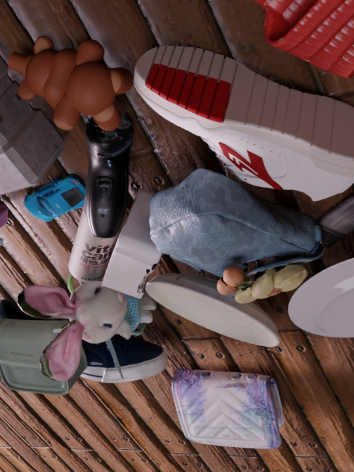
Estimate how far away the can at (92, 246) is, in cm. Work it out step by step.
Edge pixels: (87, 208), (69, 271)
True size ≈ 8.5 cm
Apparent size = √((87 − 69)² + (271 − 208)²) = 66 px
Focal length ≈ 600 px
Depth = focal length × true size ÷ apparent size = 600 × 8.5 ÷ 66 = 77.3 cm
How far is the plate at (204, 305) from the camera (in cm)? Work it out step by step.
Edge pixels: (153, 278), (279, 342)
True size ≈ 18.3 cm
Apparent size = √((279 − 153)² + (342 − 278)²) = 141 px
Depth = focal length × true size ÷ apparent size = 600 × 18.3 ÷ 141 = 77.9 cm
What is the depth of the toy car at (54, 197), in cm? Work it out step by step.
Edge pixels: (27, 209), (85, 185)
True size ≈ 8.1 cm
Apparent size = √((85 − 27)² + (209 − 185)²) = 63 px
Depth = focal length × true size ÷ apparent size = 600 × 8.1 ÷ 63 = 77.1 cm
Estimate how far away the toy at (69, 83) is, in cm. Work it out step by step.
Edge pixels: (19, 84), (132, 84)
True size ≈ 11.8 cm
Apparent size = 132 − 19 = 113 px
Depth = focal length × true size ÷ apparent size = 600 × 11.8 ÷ 113 = 62.7 cm
